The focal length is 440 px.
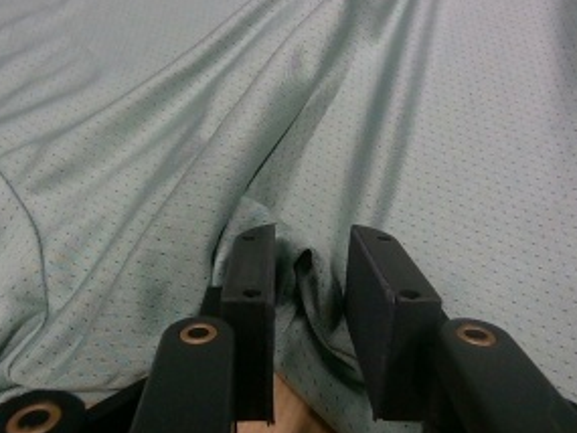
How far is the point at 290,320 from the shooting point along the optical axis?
0.310ft

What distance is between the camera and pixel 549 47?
154 millimetres

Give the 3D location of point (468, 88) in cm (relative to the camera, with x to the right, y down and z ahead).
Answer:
(5.8, -4.1, 14.5)

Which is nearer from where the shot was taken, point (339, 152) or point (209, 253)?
point (209, 253)

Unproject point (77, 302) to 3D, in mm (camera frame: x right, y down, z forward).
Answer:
(-44, 18, 90)

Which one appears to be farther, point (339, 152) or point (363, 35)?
point (363, 35)

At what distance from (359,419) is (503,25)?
0.152 metres

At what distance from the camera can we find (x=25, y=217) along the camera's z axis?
0.103 m

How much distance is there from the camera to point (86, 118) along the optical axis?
142 millimetres

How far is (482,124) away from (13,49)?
0.558 ft

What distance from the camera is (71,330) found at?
8.8cm

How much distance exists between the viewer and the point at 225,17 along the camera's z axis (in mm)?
171

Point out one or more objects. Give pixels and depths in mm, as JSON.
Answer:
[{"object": "shirt", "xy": [495, 136], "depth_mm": 130}]

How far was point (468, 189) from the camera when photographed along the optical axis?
0.379 ft

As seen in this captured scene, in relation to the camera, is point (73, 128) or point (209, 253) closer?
point (209, 253)

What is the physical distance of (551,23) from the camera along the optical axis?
0.161 metres
